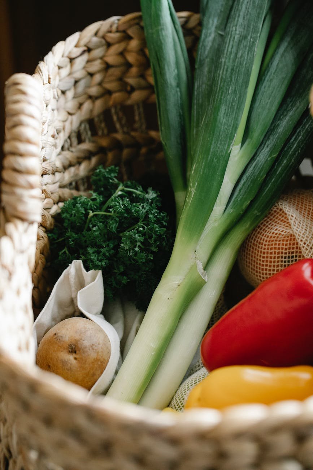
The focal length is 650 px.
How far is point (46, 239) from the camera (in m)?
0.662
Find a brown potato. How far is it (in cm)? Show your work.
Pixel: (75, 351)
Opposite edges: (38, 347), (109, 356)
Span in the image = sqrt((109 - 38)^2 + (356 - 347)^2) = 72 px
Actual span: about 6.5 cm
Depth = focal length * actual span / span in the image = 650 * 6.5 / 72 = 58.7 cm
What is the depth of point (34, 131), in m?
0.511
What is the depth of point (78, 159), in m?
0.733
